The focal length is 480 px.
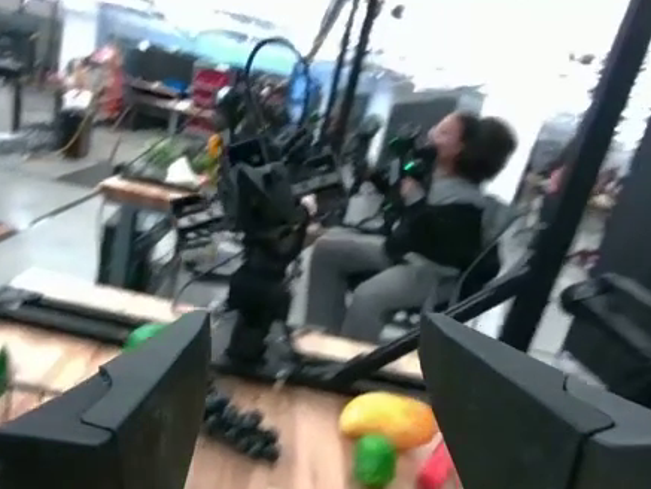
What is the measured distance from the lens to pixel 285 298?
2.180ft

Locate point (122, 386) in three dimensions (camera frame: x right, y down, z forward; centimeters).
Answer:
(-2.9, 2.0, 6.5)

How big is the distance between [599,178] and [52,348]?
0.75m

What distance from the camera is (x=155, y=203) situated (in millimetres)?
1681

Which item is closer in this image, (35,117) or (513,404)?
(513,404)

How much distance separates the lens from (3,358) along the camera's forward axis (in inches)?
20.60

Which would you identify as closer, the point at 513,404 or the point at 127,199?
the point at 513,404

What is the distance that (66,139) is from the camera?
5.25 m

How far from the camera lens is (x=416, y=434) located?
23.90 inches

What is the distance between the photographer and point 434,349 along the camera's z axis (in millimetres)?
99

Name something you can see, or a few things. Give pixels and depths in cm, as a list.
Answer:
- person (441, 224): 178.9 cm

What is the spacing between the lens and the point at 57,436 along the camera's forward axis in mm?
53

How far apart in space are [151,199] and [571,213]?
1.40 metres

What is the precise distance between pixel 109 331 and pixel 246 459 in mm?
293

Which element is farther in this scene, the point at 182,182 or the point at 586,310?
the point at 182,182

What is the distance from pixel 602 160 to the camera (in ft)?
2.05

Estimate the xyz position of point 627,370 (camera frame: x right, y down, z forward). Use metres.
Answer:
(0.467, 0.196, 0.787)

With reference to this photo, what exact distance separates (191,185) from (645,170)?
2.60 meters
